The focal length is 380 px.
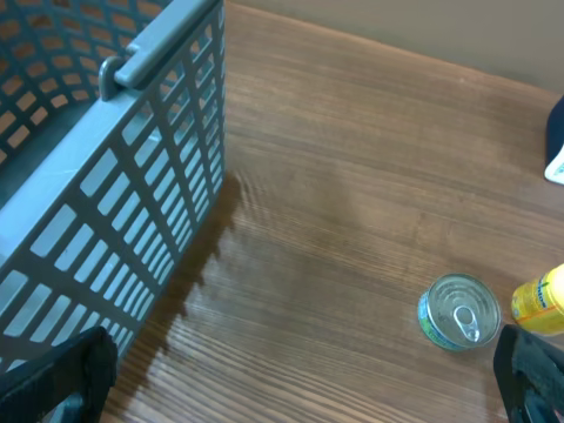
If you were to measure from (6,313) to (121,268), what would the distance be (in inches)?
3.68

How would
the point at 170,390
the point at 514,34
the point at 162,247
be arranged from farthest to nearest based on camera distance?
1. the point at 514,34
2. the point at 170,390
3. the point at 162,247

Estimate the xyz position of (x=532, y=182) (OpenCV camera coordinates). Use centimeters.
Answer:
(33.1, -3.8, 48.0)

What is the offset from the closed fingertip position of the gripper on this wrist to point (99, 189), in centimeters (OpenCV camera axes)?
(-10.1, -4.5, 11.2)

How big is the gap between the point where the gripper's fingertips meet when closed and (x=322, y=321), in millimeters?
318

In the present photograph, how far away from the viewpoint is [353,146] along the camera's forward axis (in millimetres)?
506

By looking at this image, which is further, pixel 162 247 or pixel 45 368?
pixel 162 247

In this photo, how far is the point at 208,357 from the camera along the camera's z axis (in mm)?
384

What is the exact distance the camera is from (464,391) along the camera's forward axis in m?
0.366

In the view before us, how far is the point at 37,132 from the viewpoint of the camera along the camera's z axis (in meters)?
0.459

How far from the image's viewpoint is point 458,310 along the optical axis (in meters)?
0.372

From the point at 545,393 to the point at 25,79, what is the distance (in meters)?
0.512

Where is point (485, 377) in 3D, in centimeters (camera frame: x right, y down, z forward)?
(20.7, 16.9, 37.2)

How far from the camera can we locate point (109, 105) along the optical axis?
0.570 feet

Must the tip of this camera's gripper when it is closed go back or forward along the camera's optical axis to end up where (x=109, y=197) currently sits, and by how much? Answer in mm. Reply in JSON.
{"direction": "forward", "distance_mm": 125}

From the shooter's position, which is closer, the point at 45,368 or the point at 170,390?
the point at 45,368

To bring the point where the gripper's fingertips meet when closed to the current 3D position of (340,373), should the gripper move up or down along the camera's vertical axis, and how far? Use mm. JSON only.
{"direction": "down", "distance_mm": 127}

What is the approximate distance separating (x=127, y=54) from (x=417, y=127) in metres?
0.431

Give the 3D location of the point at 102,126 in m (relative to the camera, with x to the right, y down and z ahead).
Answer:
(-0.077, -0.037, 0.170)

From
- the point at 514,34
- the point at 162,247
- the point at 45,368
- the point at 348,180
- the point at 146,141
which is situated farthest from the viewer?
the point at 514,34

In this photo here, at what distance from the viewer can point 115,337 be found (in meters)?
0.314

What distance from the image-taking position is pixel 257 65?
1.890 ft

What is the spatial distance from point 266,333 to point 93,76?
0.349 metres

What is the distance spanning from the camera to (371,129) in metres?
0.519

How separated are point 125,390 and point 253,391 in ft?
0.400

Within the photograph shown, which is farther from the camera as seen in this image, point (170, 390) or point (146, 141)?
point (170, 390)

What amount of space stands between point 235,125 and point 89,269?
333 mm
